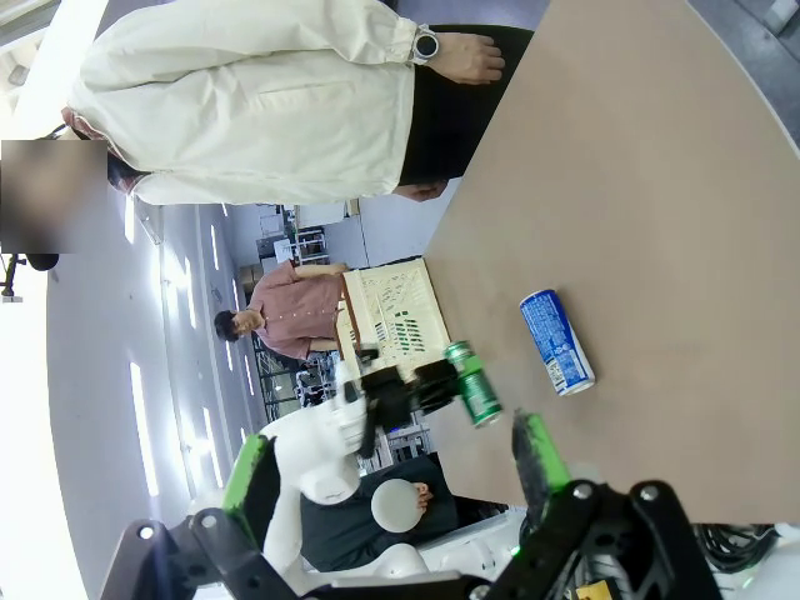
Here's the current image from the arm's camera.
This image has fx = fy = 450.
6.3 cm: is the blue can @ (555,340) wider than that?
no
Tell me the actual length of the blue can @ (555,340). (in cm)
14.0 cm, roughly.
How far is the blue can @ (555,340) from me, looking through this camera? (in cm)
Estimated at 53.7 cm.
